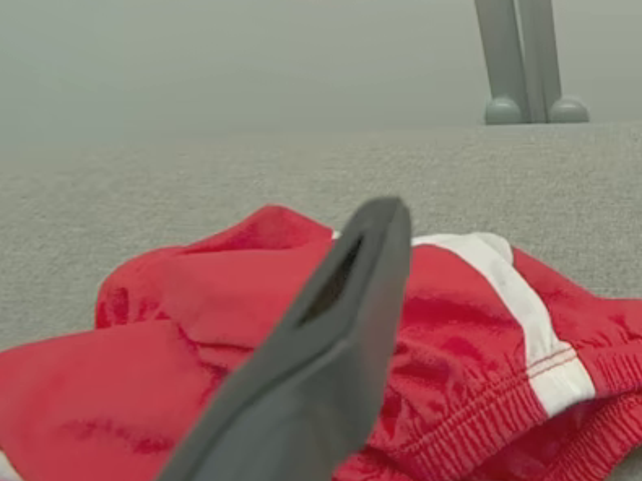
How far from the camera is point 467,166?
452mm

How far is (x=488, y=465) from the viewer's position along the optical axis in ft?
0.839

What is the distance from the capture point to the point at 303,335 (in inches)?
3.53

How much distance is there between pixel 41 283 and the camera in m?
0.459

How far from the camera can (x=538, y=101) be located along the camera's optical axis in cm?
77.3

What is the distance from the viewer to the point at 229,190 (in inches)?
19.47

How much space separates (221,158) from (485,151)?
0.173m

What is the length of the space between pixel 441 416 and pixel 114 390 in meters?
0.131

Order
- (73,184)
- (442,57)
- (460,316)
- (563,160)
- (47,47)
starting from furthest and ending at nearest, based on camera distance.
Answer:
1. (47,47)
2. (442,57)
3. (73,184)
4. (563,160)
5. (460,316)

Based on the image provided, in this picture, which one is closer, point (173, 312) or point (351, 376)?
point (351, 376)

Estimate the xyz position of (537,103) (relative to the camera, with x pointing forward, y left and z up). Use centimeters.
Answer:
(77.4, -21.2, 13.5)

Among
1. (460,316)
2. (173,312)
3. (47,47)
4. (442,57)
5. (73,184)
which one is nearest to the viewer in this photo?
(460,316)

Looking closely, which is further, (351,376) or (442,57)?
(442,57)

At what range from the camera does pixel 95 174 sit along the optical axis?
0.566 m

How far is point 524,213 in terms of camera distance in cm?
39.5

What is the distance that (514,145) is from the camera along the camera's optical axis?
466 mm

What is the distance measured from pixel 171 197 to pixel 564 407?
316 mm

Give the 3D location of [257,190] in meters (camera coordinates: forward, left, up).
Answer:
(0.486, 0.034, 0.029)

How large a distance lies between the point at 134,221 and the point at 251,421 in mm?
422

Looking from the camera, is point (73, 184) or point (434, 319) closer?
point (434, 319)

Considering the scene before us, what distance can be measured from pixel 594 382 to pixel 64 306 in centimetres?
27.5

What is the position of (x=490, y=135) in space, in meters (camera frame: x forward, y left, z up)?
(0.482, -0.102, 0.063)

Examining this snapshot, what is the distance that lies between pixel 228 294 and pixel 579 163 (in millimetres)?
217
